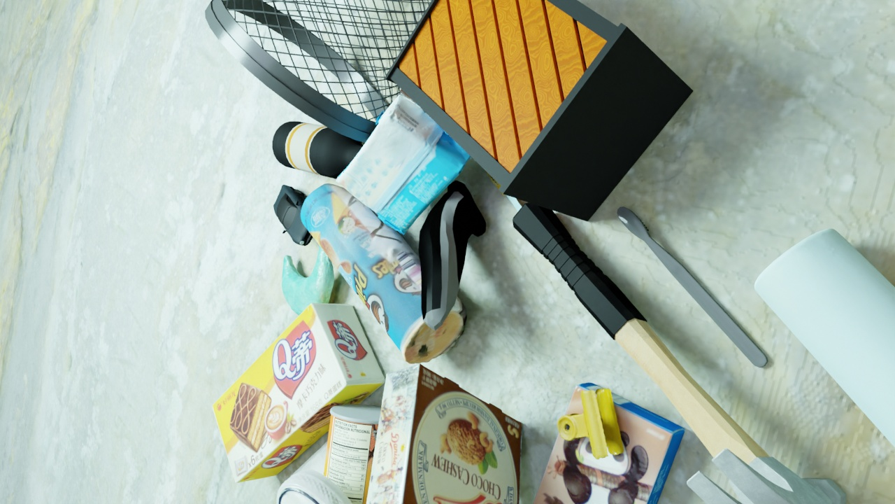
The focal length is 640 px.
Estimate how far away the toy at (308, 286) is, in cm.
78.0
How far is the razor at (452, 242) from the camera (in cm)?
61.0
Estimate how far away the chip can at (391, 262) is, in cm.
68.5
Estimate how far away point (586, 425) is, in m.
0.484
